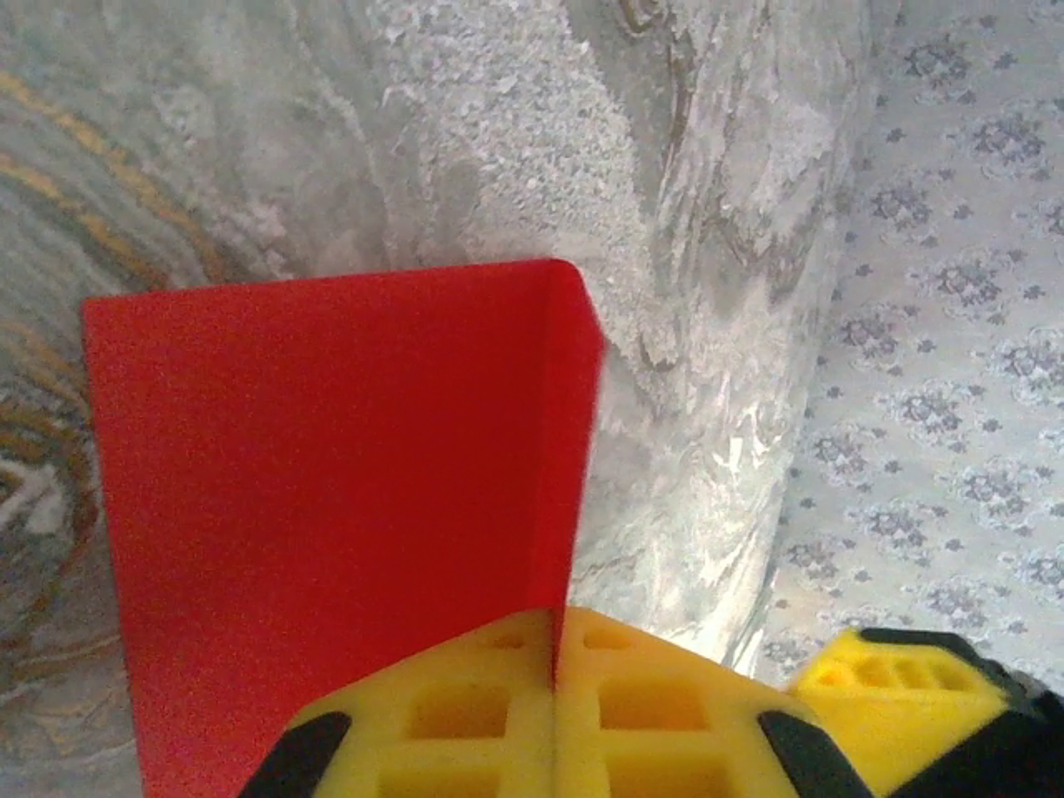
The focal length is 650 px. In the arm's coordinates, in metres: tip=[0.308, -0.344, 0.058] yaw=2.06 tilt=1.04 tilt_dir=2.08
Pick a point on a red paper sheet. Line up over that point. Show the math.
Red paper sheet: pixel (344, 458)
Going straight down, the gripper lands at: (356, 559)
Gap right in the picture ~ 0.001 m
Gap up in the picture ~ 0.020 m
Picture right, in the arm's axes = (cos(yaw), sin(yaw)) = (cos(2.06), sin(2.06)) = (-0.470, 0.883)
Picture up, in the arm's axes = (-sin(yaw), cos(yaw)) = (-0.883, -0.470)
Move = gap right * picture right + gap up * picture up = 0.001 * (-0.470, 0.883) + 0.020 * (-0.883, -0.470) = (-0.018, -0.009) m
New position = tip + move = (0.308, -0.344) + (-0.018, -0.009) = (0.290, -0.353) m
Distance to move = sqrt((-0.018)**2 + (-0.009)**2) = 0.02012 m
Already lined up (within 0.02 m)? 0.02012 >= 0.02, so no
